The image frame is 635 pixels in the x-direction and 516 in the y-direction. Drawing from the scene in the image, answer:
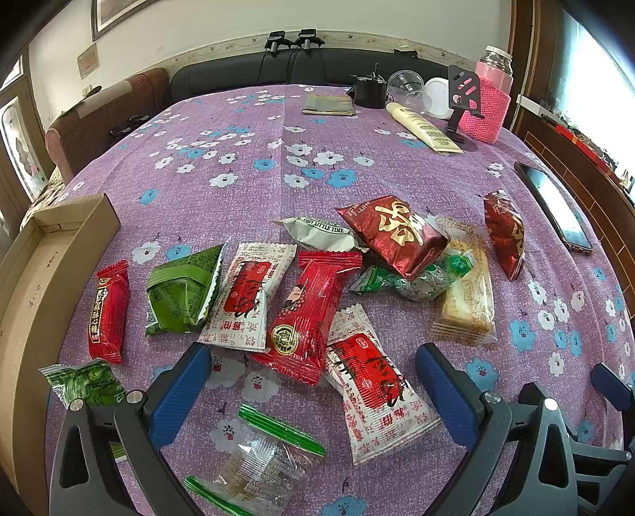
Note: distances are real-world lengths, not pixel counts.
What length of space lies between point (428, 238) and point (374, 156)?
0.481ft

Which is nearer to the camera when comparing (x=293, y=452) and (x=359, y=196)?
(x=293, y=452)

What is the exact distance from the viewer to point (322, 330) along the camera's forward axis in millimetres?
104

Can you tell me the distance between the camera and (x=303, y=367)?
97 mm

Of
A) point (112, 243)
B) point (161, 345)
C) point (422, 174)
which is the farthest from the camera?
point (422, 174)

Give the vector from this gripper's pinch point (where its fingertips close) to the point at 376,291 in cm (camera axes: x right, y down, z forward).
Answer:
(3.6, -2.4, 0.3)

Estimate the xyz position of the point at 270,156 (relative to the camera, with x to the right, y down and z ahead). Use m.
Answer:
(-0.044, -0.118, 0.223)

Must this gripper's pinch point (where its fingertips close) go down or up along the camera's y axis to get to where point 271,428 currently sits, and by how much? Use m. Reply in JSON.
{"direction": "down", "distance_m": 0.028}

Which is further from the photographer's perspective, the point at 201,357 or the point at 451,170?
the point at 451,170

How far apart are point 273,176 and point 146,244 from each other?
0.12 meters

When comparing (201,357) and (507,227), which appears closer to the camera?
(201,357)

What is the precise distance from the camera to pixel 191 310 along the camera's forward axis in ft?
0.31

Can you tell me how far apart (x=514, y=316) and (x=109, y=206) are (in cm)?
32.5

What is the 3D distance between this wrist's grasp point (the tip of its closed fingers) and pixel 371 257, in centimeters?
5.5

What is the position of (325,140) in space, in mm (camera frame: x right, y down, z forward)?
(14, -150, 247)

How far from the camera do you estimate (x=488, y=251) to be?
151 millimetres

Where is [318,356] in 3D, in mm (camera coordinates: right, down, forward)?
(2, 35, 98)

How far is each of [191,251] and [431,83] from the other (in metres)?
0.47

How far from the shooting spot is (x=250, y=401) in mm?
99

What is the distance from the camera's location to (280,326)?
0.11 m

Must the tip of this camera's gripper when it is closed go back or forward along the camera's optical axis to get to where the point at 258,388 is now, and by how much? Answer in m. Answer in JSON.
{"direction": "back", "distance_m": 0.028}

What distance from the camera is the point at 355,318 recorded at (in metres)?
0.12

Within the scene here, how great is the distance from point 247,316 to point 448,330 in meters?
0.10

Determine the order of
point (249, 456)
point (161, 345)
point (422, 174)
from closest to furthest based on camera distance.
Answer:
point (249, 456), point (161, 345), point (422, 174)

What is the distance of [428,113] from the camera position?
0.34 m

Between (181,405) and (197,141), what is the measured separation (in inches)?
12.69

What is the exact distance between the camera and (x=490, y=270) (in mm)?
142
